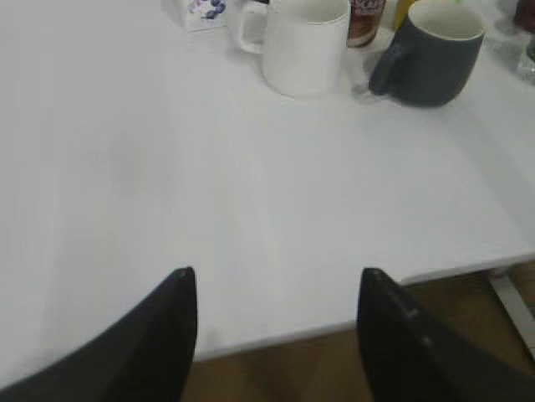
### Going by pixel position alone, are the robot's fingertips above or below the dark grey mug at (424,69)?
below

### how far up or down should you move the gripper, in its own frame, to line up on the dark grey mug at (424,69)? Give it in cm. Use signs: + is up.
3.4

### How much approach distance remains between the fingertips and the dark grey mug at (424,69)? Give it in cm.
32.8

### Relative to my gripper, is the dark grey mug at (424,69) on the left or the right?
right

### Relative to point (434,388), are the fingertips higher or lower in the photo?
higher

